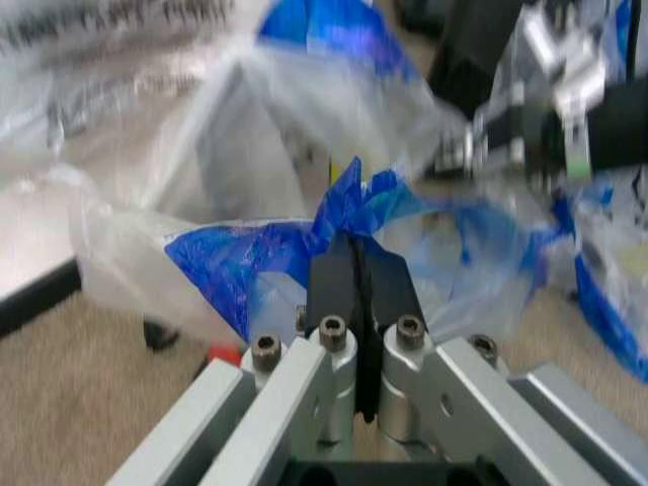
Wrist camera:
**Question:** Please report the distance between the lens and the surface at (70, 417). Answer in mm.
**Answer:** 441 mm

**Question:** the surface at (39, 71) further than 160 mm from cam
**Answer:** yes

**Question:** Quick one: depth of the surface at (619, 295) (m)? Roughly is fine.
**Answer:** 0.54 m

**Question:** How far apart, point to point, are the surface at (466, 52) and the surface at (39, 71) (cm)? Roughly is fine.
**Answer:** 75 cm

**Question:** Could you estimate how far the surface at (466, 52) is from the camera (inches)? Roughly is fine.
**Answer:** 29 in

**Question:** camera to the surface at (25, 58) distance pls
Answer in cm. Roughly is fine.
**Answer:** 31 cm

